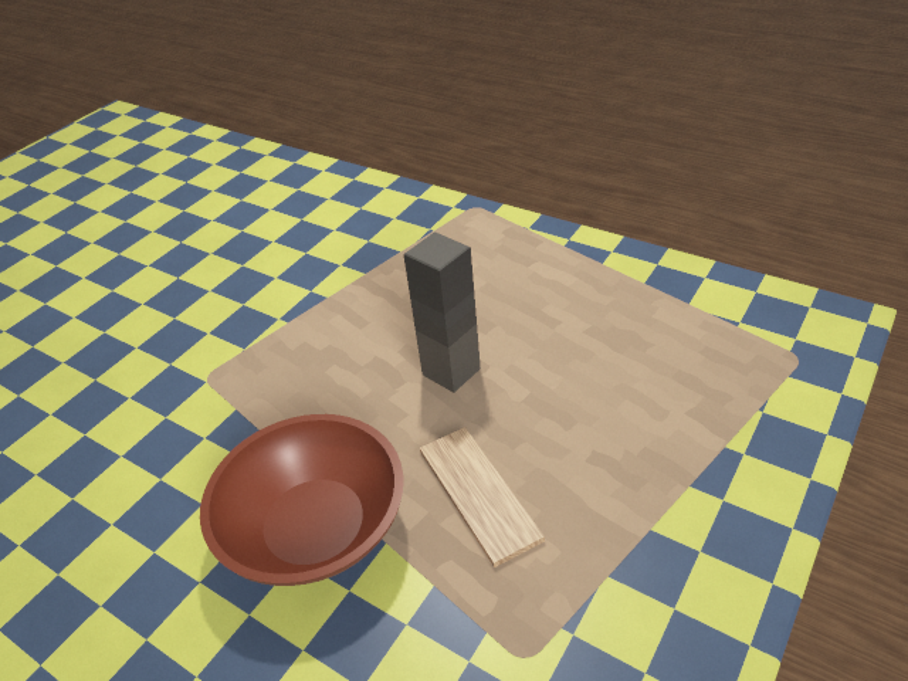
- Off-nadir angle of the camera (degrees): 48
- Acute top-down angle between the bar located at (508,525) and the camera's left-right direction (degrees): 62
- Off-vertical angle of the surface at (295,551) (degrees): 90
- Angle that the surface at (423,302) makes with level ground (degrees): 90
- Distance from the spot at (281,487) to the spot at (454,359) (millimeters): 122
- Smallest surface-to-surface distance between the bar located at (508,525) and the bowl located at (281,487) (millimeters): 29
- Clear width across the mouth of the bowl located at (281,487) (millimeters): 93
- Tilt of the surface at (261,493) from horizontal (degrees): 43
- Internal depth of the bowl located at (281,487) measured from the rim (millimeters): 26
